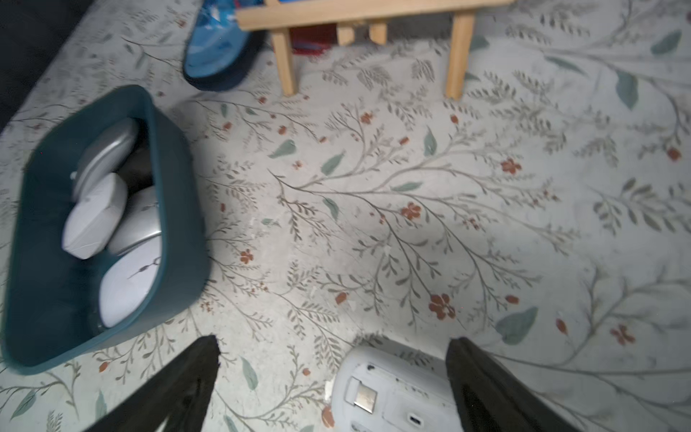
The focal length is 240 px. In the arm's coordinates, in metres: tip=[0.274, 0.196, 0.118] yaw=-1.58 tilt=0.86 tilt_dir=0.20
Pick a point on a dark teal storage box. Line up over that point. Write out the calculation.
Dark teal storage box: at (51, 296)
Spot straight below the gripper: (367, 331)
Gap right in the image ≈ -0.296 m
Gap up in the image ≈ 0.024 m
Image right, in the arm's axes = (cos(yaw), sin(yaw)) = (cos(-1.58), sin(-1.58)) = (-0.009, -1.000)
Image up, in the arm's axes = (-sin(yaw), cos(yaw)) = (1.000, -0.009)
Move = gap right · image right + gap up · image up = -0.296 · (-0.009, -1.000) + 0.024 · (1.000, -0.009) = (0.027, 0.296) m
Target = tip + move = (0.274, 0.196) + (0.027, 0.296) = (0.301, 0.492) m
Length of the move = √(0.027² + 0.296²) = 0.297 m
Lined up already (within 0.02 m)? 0.297 ≥ 0.02, so no
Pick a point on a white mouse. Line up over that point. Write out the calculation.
White mouse: at (128, 278)
Spot straight below the gripper: (367, 331)
Gap right in the image ≈ -0.219 m
Gap up in the image ≈ 0.040 m
Image right, in the arm's axes = (cos(yaw), sin(yaw)) = (cos(-1.58), sin(-1.58)) = (-0.009, -1.000)
Image up, in the arm's axes = (-sin(yaw), cos(yaw)) = (1.000, -0.009)
Move = gap right · image right + gap up · image up = -0.219 · (-0.009, -1.000) + 0.040 · (1.000, -0.009) = (0.042, 0.219) m
Target = tip + move = (0.274, 0.196) + (0.042, 0.219) = (0.316, 0.415) m
Length of the move = √(0.042² + 0.219²) = 0.223 m
Lined up already (within 0.02 m)? 0.223 ≥ 0.02, so no
